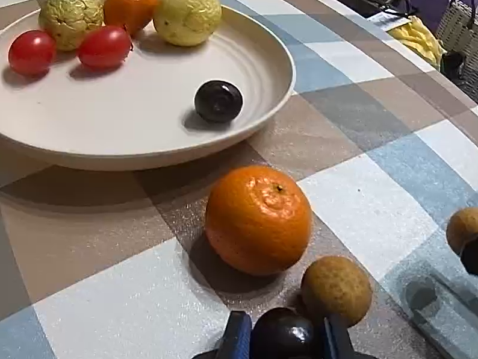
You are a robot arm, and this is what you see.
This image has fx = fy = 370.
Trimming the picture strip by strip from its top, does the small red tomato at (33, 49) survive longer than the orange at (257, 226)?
no
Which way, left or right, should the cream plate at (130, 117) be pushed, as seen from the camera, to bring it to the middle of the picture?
right
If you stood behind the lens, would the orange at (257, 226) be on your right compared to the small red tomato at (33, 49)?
yes
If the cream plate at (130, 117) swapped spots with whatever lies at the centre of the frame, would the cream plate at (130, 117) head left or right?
right
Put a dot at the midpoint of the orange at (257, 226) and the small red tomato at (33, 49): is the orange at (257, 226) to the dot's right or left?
right
